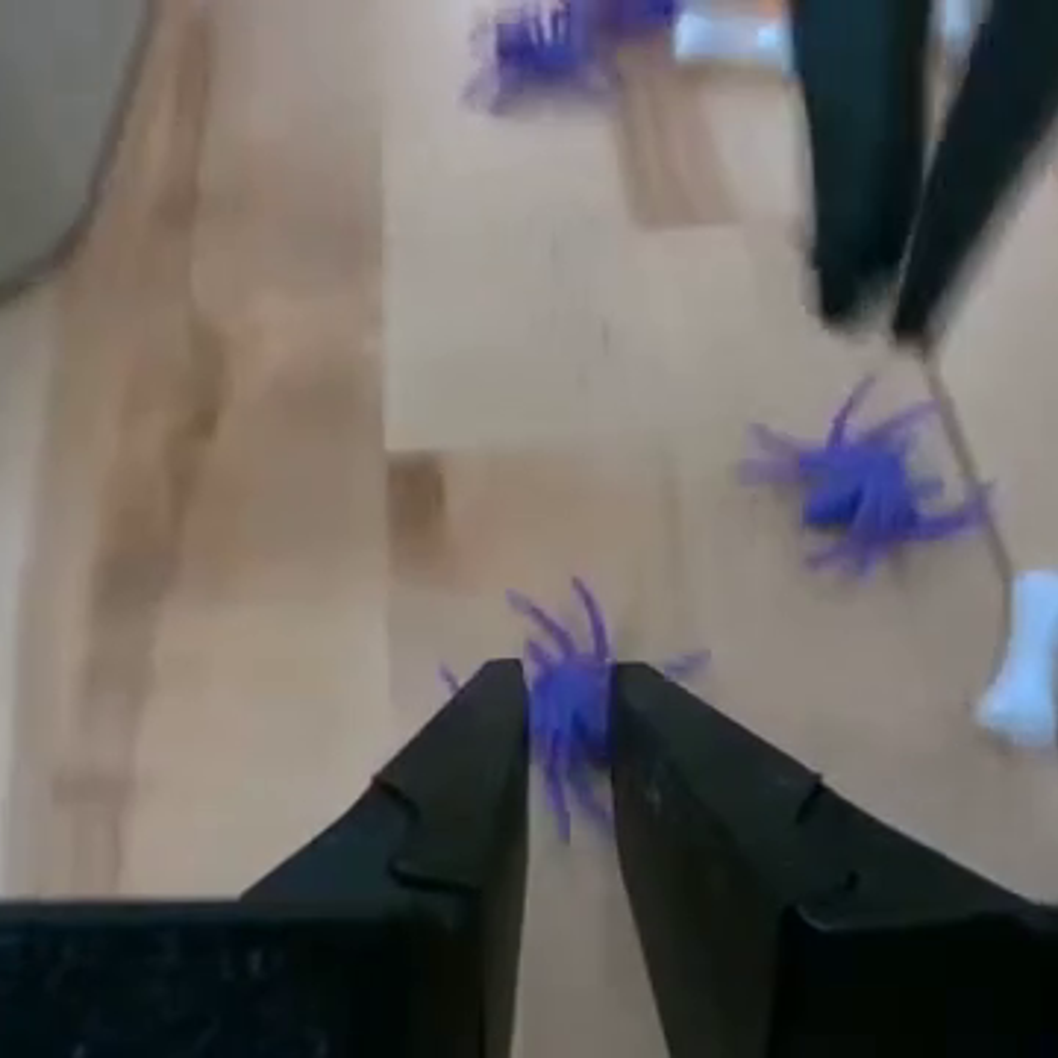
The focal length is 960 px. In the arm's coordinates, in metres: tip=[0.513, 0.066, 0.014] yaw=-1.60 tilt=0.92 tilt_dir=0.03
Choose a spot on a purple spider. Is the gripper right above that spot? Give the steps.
Purple spider: at (565, 689)
Spot straight below the gripper: (573, 751)
Gap right in the image ≈ 0.000 m
Gap up in the image ≈ 0.009 m
Image right, in the arm's axes = (cos(yaw), sin(yaw)) = (cos(-1.60), sin(-1.60)) = (-0.029, -1.000)
Image up, in the arm's axes = (-sin(yaw), cos(yaw)) = (1.000, -0.029)
Move = gap right * image right + gap up * image up = 0.000 * (-0.029, -1.000) + 0.009 * (1.000, -0.029) = (0.009, 0.000) m
Goal = tip + move = (0.513, 0.066) + (0.009, 0.000) = (0.522, 0.066) m
Length of the move = sqrt(0.009^2 + 0.000^2) = 0.009 m
Lined up (within 0.02 m)? 0.009 < 0.02, so yes
